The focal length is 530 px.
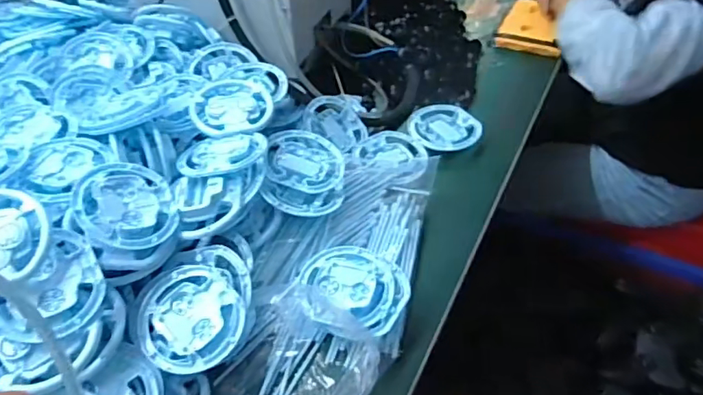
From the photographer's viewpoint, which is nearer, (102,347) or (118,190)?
(102,347)

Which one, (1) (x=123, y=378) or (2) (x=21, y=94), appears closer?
(1) (x=123, y=378)

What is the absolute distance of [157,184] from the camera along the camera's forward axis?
56.3 cm

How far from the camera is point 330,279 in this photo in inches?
23.45

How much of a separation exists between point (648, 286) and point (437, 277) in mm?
595

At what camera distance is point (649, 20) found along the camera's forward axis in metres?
0.73

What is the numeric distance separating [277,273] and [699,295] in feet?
2.69

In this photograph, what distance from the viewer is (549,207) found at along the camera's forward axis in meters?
1.16

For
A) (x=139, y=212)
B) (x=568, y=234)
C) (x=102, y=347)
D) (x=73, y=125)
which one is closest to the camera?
(x=102, y=347)

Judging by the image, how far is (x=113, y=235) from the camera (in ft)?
1.65

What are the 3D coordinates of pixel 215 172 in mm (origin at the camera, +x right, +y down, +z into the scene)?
(-152, -28, 572)

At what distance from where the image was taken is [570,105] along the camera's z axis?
1116mm

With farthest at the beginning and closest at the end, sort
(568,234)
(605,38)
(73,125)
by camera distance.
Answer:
(568,234) > (605,38) > (73,125)

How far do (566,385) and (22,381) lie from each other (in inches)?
32.17

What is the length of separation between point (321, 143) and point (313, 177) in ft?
0.20

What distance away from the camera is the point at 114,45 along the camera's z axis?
0.72 metres

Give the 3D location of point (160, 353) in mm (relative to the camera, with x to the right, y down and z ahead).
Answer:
(-185, 151, 496)

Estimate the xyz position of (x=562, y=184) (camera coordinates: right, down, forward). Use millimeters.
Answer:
(441, -26, 1155)

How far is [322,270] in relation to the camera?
23.59 inches

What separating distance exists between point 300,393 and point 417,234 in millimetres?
248

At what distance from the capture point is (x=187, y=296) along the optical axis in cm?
51.9

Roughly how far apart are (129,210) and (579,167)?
3.068ft

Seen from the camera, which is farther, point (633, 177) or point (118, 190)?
point (633, 177)
